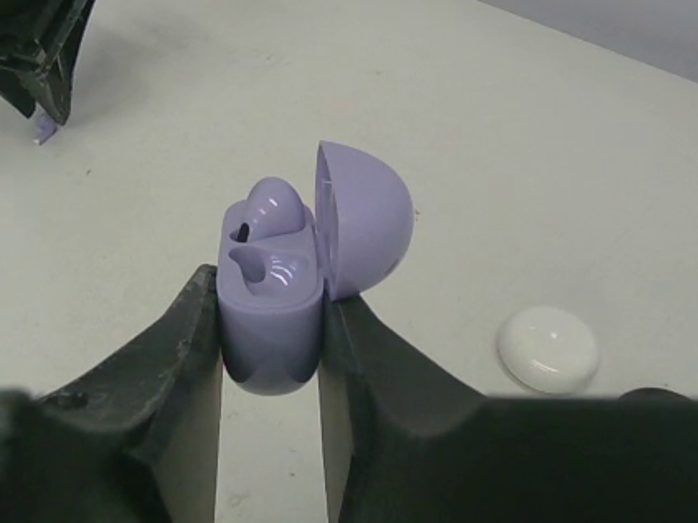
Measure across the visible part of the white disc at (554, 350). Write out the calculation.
Real span ≈ 4.8 cm
Edges: (499, 350), (598, 350)
Span in pixels = 598 - 499 = 99 px
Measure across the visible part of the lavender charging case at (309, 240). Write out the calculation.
Real span ≈ 4.7 cm
Edges: (222, 353), (373, 159)
Span in pixels = √((373 - 222)² + (353 - 159)²) = 246 px
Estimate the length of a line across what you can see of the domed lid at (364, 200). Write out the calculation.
Real span ≈ 2.7 cm
Edges: (364, 152), (364, 291)
Span in pixels = 291 - 152 = 139 px
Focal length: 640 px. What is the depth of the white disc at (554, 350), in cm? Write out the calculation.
Distance from the camera = focal length · real span / span in pixels = 640 · 4.8 / 99 = 31.0 cm
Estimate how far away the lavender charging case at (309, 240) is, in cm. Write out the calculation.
Distance from the camera = focal length · real span / span in pixels = 640 · 4.7 / 246 = 12.2 cm
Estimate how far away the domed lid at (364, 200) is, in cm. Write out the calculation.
Distance from the camera = focal length · real span / span in pixels = 640 · 2.7 / 139 = 12.4 cm
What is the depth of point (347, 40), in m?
0.60
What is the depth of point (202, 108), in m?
0.52
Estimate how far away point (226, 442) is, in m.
0.31
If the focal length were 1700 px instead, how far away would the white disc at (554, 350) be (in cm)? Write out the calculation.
Distance from the camera = focal length · real span / span in pixels = 1700 · 4.8 / 99 = 82.4 cm
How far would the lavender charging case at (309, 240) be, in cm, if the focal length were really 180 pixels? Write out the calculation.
Distance from the camera = focal length · real span / span in pixels = 180 · 4.7 / 246 = 3.4 cm
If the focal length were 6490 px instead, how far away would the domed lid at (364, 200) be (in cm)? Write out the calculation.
Distance from the camera = focal length · real span / span in pixels = 6490 · 2.7 / 139 = 126.1 cm
